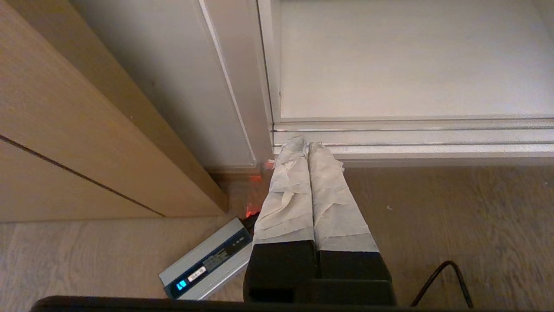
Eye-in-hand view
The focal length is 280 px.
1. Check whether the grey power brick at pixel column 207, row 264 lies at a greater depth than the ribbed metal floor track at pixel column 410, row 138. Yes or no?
no
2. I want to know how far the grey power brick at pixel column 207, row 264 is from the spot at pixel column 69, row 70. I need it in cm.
43.5 cm
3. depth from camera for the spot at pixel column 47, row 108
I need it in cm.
28.9 cm
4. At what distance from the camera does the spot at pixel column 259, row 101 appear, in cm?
47.5 cm
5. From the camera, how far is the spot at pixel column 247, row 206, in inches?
26.4 in
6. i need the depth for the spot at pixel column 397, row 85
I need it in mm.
731 mm
